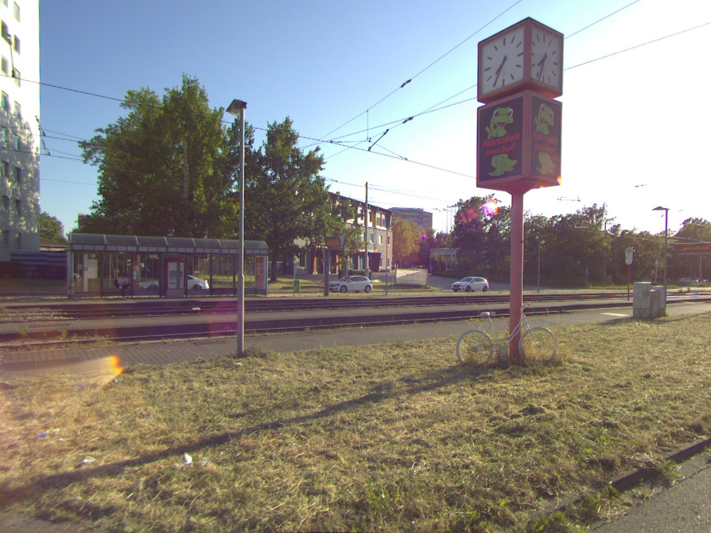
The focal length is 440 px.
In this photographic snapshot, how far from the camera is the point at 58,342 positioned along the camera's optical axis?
30.8ft

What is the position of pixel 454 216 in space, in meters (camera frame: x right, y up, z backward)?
(16.86, 8.09, -75.36)

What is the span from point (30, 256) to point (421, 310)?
108 feet

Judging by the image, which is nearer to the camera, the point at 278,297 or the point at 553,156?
the point at 553,156

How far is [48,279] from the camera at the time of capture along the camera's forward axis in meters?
29.7

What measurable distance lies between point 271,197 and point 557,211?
58632 mm

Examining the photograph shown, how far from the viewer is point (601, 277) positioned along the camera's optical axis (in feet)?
255

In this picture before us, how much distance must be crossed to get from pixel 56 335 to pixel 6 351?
276 centimetres

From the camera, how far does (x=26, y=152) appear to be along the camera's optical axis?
4248 centimetres

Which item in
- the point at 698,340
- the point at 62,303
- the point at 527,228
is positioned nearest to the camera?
the point at 698,340

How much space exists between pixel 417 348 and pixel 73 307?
14.3 m

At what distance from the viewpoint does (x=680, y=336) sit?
429 inches

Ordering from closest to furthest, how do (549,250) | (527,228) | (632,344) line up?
(632,344) → (549,250) → (527,228)

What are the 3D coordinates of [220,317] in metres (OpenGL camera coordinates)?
(-4.00, -1.46, -12.78)

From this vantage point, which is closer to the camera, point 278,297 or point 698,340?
point 698,340

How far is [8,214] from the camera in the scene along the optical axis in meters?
38.5

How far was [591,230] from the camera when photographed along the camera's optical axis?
243 ft

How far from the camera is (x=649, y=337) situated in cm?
1061

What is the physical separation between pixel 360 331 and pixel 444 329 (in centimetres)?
240

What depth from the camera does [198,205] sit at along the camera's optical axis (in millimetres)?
34164

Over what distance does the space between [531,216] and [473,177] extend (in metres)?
73.2

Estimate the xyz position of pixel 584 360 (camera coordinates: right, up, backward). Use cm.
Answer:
(373, -148, -732)

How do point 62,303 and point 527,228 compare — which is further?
point 527,228
